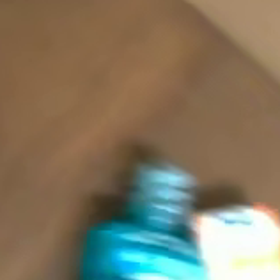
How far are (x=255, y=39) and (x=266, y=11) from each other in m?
0.032

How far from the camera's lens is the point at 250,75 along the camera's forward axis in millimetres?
460

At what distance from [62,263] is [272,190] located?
16.1cm

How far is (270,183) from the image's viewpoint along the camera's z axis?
44.4 cm

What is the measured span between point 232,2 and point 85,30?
0.108 metres

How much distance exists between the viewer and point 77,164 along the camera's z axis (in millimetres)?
392

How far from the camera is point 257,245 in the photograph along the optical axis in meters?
0.402

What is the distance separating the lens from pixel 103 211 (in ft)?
1.286

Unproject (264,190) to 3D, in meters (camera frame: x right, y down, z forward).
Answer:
(0.083, 0.034, 0.441)

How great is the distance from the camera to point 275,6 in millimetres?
420

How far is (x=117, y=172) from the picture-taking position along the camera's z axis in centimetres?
40.2

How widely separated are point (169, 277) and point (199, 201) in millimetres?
65

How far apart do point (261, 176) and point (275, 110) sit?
52 millimetres

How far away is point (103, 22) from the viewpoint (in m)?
0.424

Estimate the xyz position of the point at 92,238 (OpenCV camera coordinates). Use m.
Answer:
(-0.032, 0.064, 0.384)

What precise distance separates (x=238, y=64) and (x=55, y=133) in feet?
0.503

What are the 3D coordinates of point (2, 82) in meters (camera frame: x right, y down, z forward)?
(-0.093, -0.039, 0.385)

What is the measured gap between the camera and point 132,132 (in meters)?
0.413
